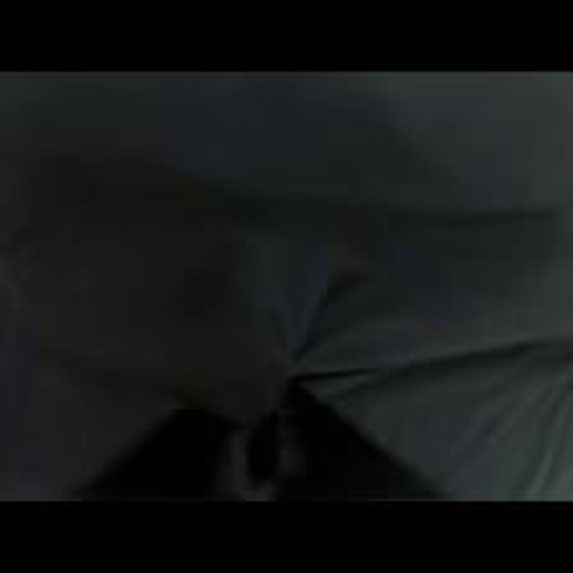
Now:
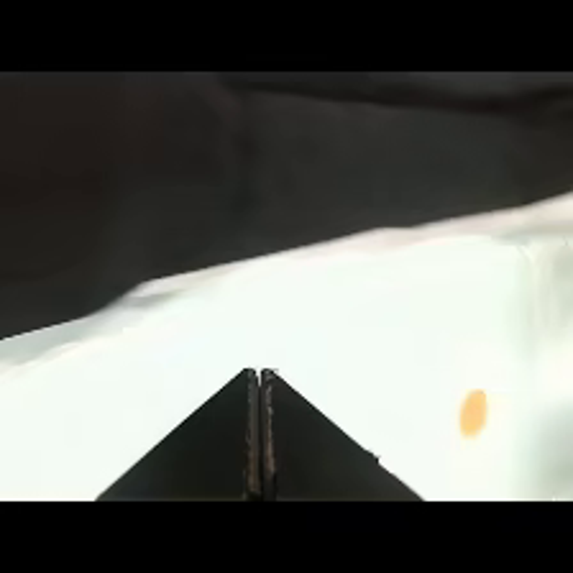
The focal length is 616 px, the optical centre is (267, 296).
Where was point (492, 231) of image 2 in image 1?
out of view
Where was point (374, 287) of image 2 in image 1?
out of view
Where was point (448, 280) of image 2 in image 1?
out of view
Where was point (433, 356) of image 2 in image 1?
out of view
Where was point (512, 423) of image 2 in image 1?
out of view
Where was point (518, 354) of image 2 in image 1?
out of view
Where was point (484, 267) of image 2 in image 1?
out of view
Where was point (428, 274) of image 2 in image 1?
out of view
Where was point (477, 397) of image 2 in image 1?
out of view
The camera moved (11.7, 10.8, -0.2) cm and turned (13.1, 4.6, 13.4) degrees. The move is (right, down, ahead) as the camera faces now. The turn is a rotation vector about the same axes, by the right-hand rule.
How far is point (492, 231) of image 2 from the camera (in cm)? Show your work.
In image 1: out of view, so can't triangulate
Depth ~ 45.2 cm
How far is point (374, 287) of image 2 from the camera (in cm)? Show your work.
In image 1: out of view, so can't triangulate
Depth ~ 38.1 cm
